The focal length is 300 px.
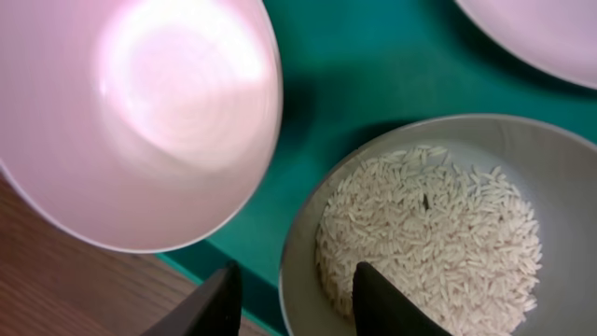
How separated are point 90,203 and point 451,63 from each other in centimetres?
16.7

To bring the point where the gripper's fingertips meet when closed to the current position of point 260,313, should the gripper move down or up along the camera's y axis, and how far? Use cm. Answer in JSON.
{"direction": "down", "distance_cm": 4.1}

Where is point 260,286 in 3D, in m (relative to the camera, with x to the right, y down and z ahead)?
(-0.019, 0.065, 0.165)

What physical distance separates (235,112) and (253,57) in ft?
0.088

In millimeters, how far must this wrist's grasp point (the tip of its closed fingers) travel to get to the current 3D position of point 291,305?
34

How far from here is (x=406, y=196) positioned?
13.9 centimetres

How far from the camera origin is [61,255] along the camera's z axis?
0.191 m

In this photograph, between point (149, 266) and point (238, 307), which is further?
point (149, 266)

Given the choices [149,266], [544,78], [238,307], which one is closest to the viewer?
[238,307]

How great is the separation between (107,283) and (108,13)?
0.513ft

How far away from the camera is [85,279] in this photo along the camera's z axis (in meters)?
0.191

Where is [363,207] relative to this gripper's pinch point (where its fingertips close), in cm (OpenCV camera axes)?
(3.2, -1.6, 4.6)

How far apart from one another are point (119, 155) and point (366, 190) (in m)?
0.116

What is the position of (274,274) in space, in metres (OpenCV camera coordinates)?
(-0.012, 0.059, 0.166)

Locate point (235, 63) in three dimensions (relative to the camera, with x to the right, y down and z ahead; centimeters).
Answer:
(-2.8, -4.8, 14.2)

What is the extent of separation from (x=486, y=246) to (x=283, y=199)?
98 millimetres

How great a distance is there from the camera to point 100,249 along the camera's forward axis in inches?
7.29

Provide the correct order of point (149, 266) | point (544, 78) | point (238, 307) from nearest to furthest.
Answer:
point (238, 307) → point (544, 78) → point (149, 266)

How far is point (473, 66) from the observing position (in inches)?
5.18

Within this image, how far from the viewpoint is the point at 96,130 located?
14.0cm

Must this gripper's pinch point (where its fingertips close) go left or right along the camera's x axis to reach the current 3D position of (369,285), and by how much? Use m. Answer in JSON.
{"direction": "right", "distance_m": 0.019}

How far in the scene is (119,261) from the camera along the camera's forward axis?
0.184 metres

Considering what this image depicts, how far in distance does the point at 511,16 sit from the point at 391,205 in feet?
0.299

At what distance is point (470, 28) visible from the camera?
0.129m

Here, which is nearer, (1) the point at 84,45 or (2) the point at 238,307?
(2) the point at 238,307

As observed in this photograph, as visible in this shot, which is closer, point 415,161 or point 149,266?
point 415,161

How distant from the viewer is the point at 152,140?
148 mm
